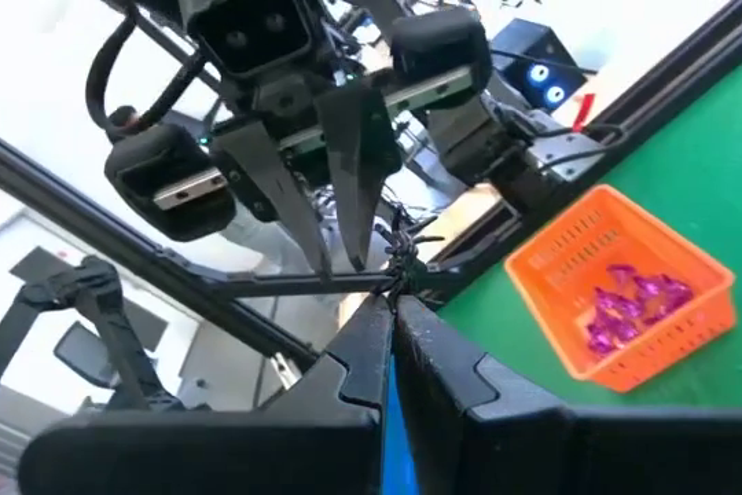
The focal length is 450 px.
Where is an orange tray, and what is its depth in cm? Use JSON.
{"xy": [603, 234], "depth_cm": 40.7}
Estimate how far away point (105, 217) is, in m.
0.488
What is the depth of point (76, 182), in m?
0.496
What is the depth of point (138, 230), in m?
0.506
